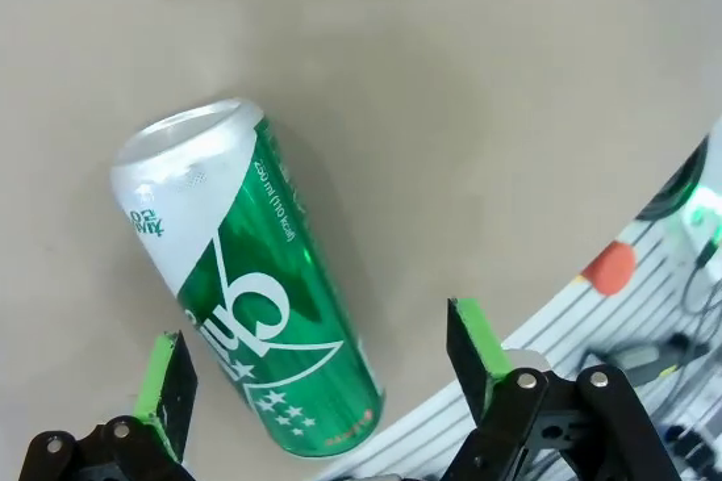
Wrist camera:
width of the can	0.045 m
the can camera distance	0.134 m
